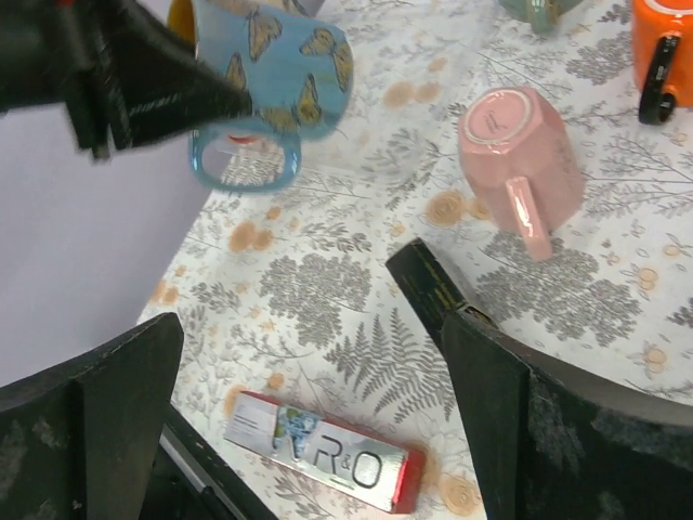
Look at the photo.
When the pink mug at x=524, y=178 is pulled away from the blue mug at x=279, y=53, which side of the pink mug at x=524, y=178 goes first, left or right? Right
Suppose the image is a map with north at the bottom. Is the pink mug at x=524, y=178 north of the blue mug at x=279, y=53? Yes
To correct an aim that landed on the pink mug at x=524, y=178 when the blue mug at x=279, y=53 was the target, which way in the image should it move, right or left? Left
